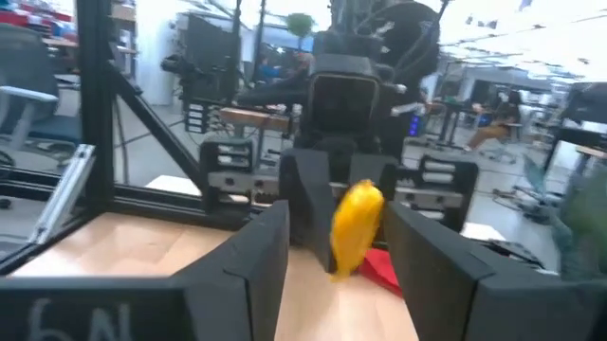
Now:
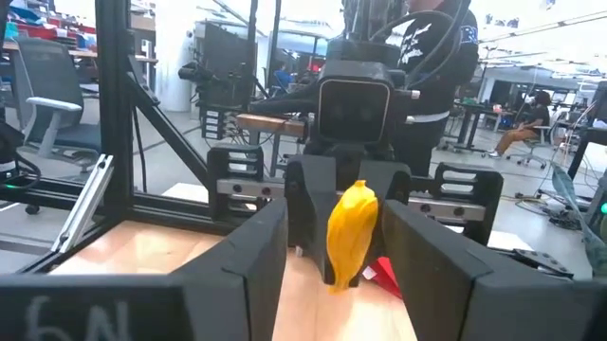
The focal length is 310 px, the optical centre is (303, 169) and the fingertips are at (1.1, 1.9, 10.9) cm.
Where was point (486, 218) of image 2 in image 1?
[462, 205]
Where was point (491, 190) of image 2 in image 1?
[469, 180]
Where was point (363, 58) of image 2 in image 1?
[349, 51]
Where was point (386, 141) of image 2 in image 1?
[373, 134]
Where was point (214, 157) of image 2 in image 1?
[205, 150]
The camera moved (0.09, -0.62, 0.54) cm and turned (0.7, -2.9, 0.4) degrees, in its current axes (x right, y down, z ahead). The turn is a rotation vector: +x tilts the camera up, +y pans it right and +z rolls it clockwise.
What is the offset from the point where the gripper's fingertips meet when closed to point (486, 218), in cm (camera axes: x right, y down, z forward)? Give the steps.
In image 1: (462, 205)
Lens distortion: small
Without the rotation = (462, 205) rotated by (-0.7, 2.9, -0.4) degrees = (483, 209)
Shift in y = 209 - 218 = -9 px, too small to triangulate
Estimated depth: about 19.7 cm
Right of the camera = (x - centre x) * depth / focal length = (486 - 303) * 19.7 / 310 = 11.6 cm
Down from the camera = (y - centre y) * depth / focal length = (218 - 169) * 19.7 / 310 = 3.1 cm
Offset = (right, down, depth) - fingertips = (11.6, 3.1, 19.7) - (1.1, 1.9, 10.9) = (10.5, 1.2, 8.8) cm
Between the fingers? no
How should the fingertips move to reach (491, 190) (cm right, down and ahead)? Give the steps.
In image 1: (469, 180)
Lens distortion: small
Without the rotation = (469, 180) rotated by (-0.7, 2.9, -0.4) degrees = (490, 183)
Shift in y = 183 - 190 = -7 px, too small to triangulate
Estimated depth: about 19.6 cm
Right of the camera = (x - centre x) * depth / focal length = (491 - 303) * 19.6 / 310 = 11.9 cm
Down from the camera = (y - centre y) * depth / focal length = (190 - 169) * 19.6 / 310 = 1.3 cm
Offset = (right, down, depth) - fingertips = (11.9, 1.3, 19.6) - (1.1, 1.9, 10.9) = (10.8, -0.6, 8.7) cm
Between the fingers? no
